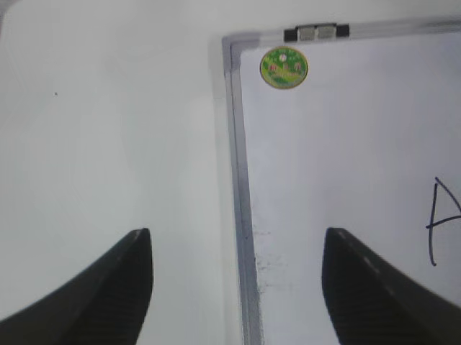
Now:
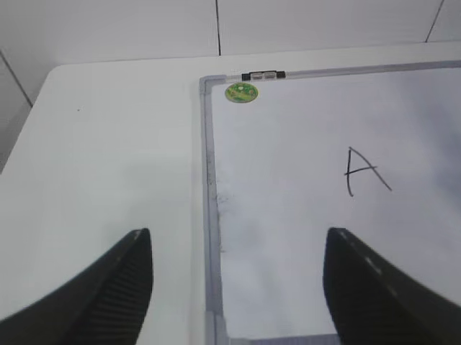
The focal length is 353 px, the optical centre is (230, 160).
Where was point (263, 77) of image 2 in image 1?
[315, 37]
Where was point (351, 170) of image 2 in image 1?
[435, 221]
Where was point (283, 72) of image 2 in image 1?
[346, 28]
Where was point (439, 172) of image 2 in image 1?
out of view
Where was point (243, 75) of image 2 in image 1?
[286, 33]
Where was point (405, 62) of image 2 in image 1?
out of view
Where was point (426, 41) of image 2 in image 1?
out of view
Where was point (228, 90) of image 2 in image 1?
[265, 63]
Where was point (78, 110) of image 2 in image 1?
[51, 93]
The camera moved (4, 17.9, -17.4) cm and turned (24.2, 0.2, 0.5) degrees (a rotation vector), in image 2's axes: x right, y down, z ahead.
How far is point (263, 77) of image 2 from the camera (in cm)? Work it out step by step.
Match in image 1: (315, 37)
Lens distortion: small
With the camera's turn undone = (315, 37) rotated by (-24.2, -0.2, -0.5) degrees = (309, 190)
Disparity in y = 190 - 77 = 113 px
Pixels from centre = 190 - 160 = 30 px
Depth = (focal length * move down - pixels from centre * move ahead) / disparity = (353 * 17.9 - 30 * (-17.4)) / 113 = (6318.7 - (-522)) / 113 = 6840.7 / 113 = 60.5 cm
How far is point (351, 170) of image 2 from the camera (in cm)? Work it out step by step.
Match in image 1: (435, 221)
Lens distortion: small
With the camera's turn undone = (435, 221) rotated by (-24.2, -0.2, -0.5) degrees = (473, 395)
Disparity in y = 395 - 170 = 225 px
Pixels from centre = 395 - 160 = 235 px
Depth = (focal length * move down - pixels from centre * move ahead) / disparity = (353 * 17.9 - 235 * (-17.4)) / 225 = (6318.7 - (-4089)) / 225 = 10407.7 / 225 = 46.3 cm
